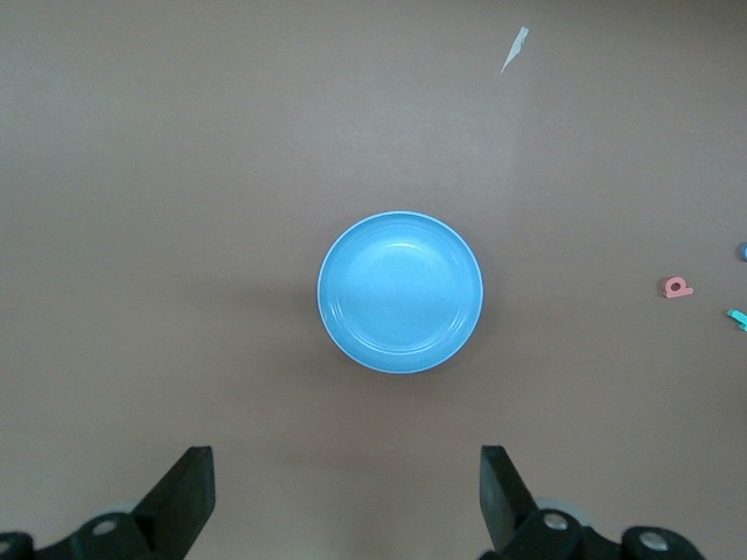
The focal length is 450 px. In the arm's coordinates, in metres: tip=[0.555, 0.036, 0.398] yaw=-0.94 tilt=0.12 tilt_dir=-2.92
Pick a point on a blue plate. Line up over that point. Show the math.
Blue plate: at (400, 280)
Going straight down, the gripper lands at: (384, 270)
Offset right in the image ≈ 0.021 m
Offset up in the image ≈ -0.013 m
Image right, in the arm's axes = (cos(yaw), sin(yaw)) = (cos(-0.94), sin(-0.94)) = (0.590, -0.808)
Image up, in the arm's axes = (-sin(yaw), cos(yaw)) = (0.808, 0.590)
Move = offset right * image right + offset up * image up = 0.021 * (0.590, -0.808) + (-0.013) * (0.808, 0.590) = (0.002, -0.025) m
Goal = tip + move = (0.555, 0.036) + (0.002, -0.025) = (0.557, 0.011) m
Length of the move = sqrt(0.002^2 + (-0.025)^2) = 0.025 m
Lined up before moving (within 0.02 m)? 0.025 >= 0.02, so no
